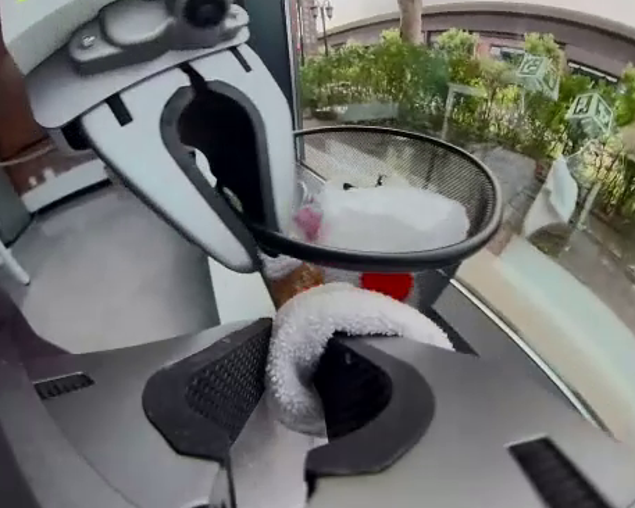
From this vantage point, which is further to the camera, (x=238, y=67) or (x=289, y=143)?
(x=289, y=143)

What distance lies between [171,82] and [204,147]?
0.058 m

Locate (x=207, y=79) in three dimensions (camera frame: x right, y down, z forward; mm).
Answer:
(-49, -79, 67)

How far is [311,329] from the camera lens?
9.5 centimetres

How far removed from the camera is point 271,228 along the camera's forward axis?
10.6cm

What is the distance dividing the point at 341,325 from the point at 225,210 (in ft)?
0.242

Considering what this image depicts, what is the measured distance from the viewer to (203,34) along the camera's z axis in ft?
0.171

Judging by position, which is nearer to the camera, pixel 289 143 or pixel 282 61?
pixel 289 143

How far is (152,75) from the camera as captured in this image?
0.051 m

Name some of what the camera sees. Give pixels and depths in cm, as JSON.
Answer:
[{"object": "cloth", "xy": [309, 351], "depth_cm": 9.4}]

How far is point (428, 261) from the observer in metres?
0.112

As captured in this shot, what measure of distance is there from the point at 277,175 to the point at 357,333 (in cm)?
8.7

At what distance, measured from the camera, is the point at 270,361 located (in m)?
0.097

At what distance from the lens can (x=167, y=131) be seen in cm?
6.4

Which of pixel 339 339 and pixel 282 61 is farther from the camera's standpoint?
pixel 282 61

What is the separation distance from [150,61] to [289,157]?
85 mm

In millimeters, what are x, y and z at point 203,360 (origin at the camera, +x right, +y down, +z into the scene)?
(-39, 40, 67)

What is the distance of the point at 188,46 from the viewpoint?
2.11 inches
